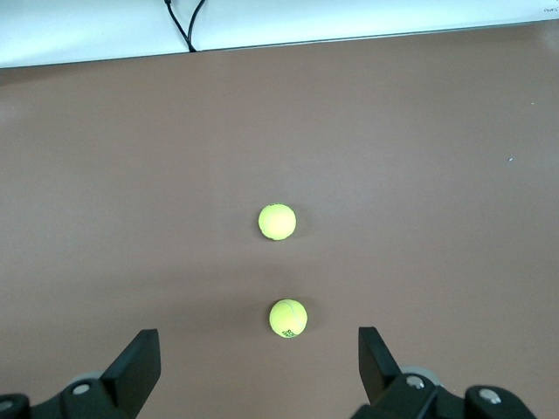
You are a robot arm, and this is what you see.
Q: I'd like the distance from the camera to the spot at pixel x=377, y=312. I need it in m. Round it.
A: Roughly 0.64 meters.
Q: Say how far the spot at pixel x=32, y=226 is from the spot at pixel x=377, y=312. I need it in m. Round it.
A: Roughly 0.69 meters.
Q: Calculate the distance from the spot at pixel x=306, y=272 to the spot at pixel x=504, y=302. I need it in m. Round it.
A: Roughly 0.39 meters.
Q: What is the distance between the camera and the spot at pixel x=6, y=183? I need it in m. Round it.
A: Roughly 0.65 meters.
